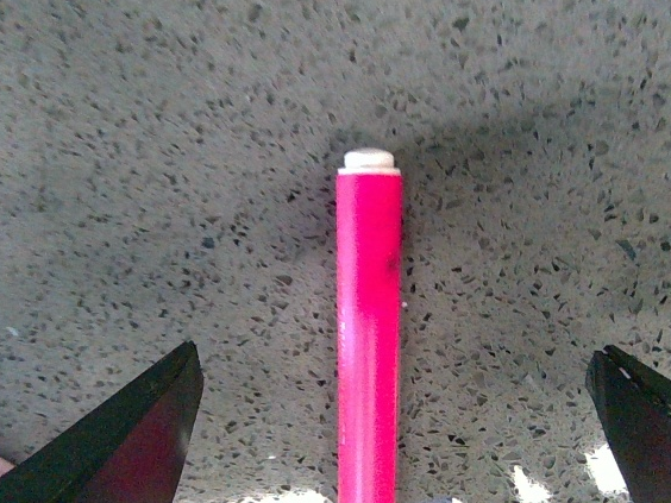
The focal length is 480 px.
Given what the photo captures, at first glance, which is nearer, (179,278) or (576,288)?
(576,288)

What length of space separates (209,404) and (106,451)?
2.86 inches

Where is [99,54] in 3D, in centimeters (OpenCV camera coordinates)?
(-6.4, -5.4, 13.0)

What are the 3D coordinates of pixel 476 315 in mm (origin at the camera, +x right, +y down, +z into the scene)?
(36, 16, 120)

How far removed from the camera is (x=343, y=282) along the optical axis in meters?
0.117

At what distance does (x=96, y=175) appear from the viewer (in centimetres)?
13.5

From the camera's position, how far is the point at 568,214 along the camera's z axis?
4.38 inches

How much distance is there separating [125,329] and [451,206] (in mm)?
100

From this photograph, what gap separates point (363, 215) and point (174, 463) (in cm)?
6.5

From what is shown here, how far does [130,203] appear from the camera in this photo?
5.30 inches

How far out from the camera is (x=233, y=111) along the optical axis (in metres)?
0.125

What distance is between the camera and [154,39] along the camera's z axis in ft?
0.414

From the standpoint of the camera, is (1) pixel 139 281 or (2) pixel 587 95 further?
(1) pixel 139 281

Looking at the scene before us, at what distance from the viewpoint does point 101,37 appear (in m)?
0.129

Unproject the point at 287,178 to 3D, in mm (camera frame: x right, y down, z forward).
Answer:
(-13, -19, 124)

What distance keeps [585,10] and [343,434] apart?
118mm

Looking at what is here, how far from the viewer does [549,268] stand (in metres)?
0.114

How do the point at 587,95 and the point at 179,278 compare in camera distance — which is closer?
the point at 587,95

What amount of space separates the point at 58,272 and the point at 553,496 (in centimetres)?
15.3

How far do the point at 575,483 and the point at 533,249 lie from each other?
0.063 m

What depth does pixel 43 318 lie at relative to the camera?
0.481 ft
